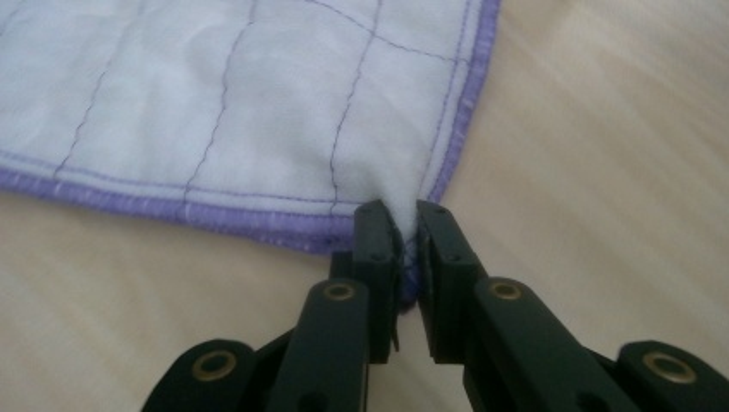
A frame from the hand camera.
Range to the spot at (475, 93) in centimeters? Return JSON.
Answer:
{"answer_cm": 13.7}
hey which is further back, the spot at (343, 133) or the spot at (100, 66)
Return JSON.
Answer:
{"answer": "spot at (100, 66)"}
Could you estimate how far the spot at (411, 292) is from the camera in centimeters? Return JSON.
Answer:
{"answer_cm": 9.2}
